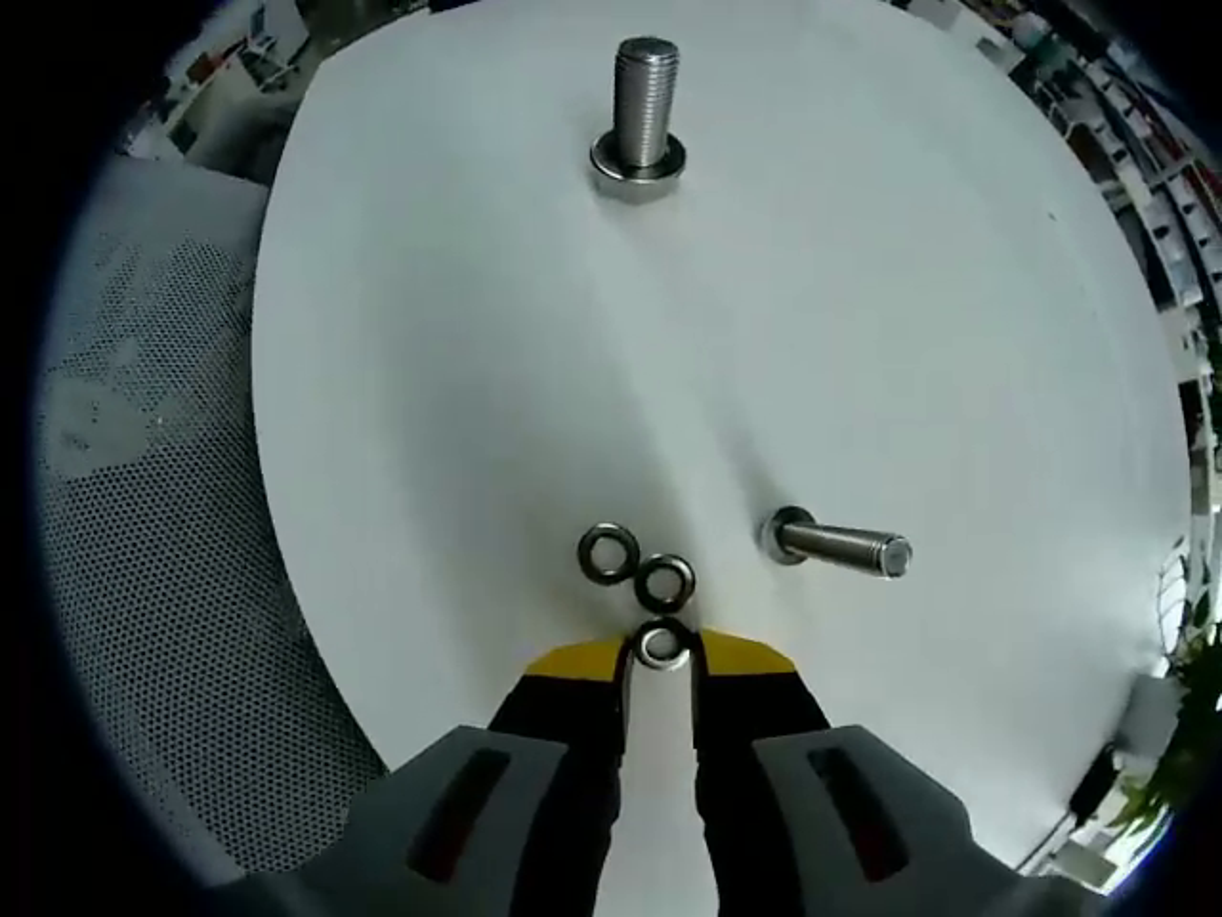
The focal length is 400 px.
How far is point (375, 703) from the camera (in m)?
0.11
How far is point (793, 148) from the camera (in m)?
0.15
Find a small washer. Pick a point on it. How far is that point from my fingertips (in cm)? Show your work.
Where the fingertips would meet: pixel (674, 623), depth ≈ 12.8 cm
Small washer: pixel (608, 530), depth ≈ 12.4 cm
Forward = object depth − fingertip depth = 12.4 − 12.8 = -0.4 cm
Right of the fingertips ≈ -2.1 cm
Down from the fingertips ≈ -3.3 cm
Distance = √(forward² + right² + down²) = √((-0.4)² + (-2.1)² + (-3.3)²) = 3.9 cm
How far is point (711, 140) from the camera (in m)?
0.14
